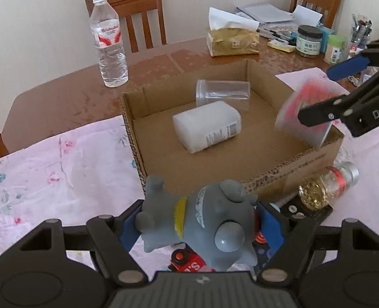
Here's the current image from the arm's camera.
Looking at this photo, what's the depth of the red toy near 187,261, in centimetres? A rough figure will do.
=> 24
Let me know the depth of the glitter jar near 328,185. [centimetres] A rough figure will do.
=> 25
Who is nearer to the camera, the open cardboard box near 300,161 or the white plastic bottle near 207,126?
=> open cardboard box
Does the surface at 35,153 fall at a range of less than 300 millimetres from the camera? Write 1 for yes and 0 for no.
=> 0
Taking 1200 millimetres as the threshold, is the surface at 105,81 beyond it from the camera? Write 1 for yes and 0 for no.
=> 0
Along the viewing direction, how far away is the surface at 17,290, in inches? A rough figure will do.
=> 2
